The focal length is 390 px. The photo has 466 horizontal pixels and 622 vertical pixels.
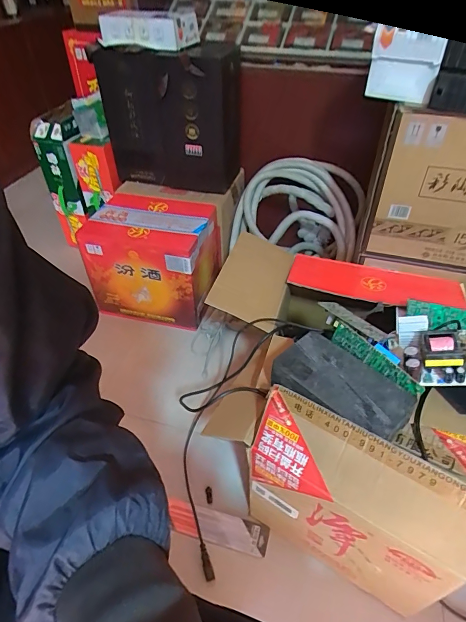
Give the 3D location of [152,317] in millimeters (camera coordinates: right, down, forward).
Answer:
(-240, 19, 1166)

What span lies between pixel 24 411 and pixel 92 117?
3.537ft

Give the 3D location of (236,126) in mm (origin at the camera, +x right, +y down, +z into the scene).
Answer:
(11, -518, 1099)

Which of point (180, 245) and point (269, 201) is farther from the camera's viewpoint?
point (269, 201)

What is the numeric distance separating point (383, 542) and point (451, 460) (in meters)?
0.149

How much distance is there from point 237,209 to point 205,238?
20.7 cm

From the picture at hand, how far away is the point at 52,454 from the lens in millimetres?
256

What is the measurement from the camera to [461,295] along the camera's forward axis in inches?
35.41

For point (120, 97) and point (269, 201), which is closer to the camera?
point (120, 97)

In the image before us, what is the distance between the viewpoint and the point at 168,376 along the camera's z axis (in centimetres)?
103.0

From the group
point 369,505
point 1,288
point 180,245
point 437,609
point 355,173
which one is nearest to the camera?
point 1,288

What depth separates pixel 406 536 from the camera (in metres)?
0.495

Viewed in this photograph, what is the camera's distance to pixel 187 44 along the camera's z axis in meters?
0.901

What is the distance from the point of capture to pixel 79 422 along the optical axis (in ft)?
0.927

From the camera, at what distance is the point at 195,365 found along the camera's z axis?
1071mm

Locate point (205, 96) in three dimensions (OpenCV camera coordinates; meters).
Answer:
(-0.072, -0.553, 1.011)

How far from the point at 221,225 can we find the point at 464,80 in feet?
2.233

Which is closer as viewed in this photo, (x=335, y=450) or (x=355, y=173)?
(x=335, y=450)

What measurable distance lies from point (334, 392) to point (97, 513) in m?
0.405

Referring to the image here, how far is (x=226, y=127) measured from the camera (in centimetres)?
109.9

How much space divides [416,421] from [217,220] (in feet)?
2.503

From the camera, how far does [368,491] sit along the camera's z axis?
1.685 ft

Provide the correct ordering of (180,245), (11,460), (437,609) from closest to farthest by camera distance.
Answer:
(11,460) → (437,609) → (180,245)
